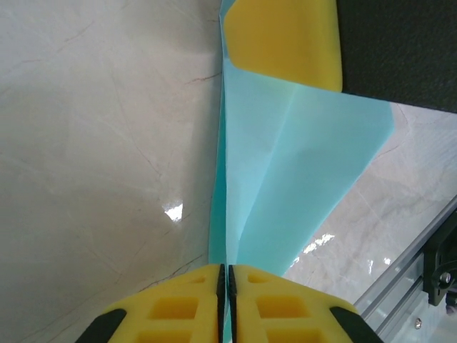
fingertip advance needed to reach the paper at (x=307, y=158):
2.2 inches
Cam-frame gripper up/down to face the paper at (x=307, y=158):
Up
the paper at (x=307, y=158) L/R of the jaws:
Right
